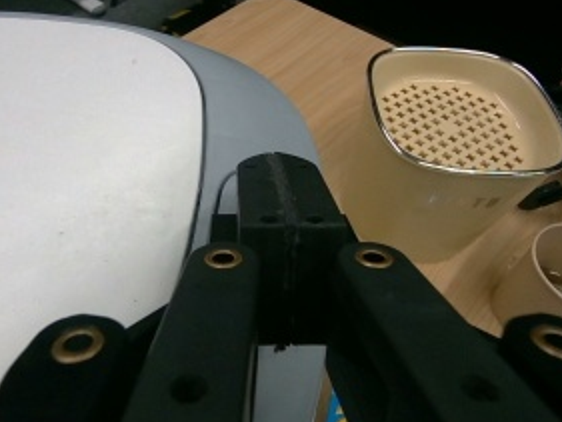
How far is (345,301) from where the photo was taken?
0.250 ft

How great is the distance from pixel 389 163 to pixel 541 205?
8.15 inches

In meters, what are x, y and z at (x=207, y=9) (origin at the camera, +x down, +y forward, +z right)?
(-0.789, 1.656, -0.291)

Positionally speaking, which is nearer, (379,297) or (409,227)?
(379,297)

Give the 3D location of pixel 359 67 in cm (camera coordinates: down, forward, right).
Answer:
(-18.8, 57.3, 10.0)

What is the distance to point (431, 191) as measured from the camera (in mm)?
323

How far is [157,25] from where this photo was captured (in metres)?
1.758

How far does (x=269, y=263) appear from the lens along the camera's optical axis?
0.085m

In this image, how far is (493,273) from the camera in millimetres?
412

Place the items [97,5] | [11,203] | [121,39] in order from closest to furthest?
1. [11,203]
2. [121,39]
3. [97,5]

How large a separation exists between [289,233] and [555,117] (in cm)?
34.2

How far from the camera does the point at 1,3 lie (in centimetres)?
175.7

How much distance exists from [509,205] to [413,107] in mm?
108

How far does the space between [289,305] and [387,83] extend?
0.332 meters

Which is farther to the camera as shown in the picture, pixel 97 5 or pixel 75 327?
pixel 97 5

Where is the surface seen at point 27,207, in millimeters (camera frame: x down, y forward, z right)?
(-1, 99, -61)

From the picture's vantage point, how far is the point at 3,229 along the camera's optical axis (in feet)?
0.303

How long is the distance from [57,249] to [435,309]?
7.7cm

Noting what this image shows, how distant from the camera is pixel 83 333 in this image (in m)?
0.060

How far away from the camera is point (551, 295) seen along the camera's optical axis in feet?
1.068

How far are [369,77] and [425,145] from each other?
0.228 feet

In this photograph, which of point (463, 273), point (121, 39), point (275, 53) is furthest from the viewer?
point (275, 53)

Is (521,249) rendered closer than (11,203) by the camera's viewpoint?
No
